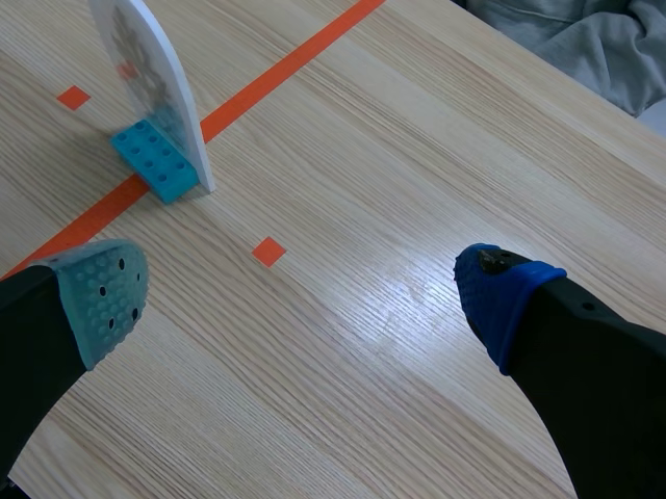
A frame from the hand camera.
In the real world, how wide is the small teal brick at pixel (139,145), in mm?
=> Around 33 mm, I'd say.
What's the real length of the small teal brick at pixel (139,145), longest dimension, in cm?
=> About 6.7 cm, I think.
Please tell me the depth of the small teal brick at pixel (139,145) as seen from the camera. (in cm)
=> It's about 31.1 cm away.
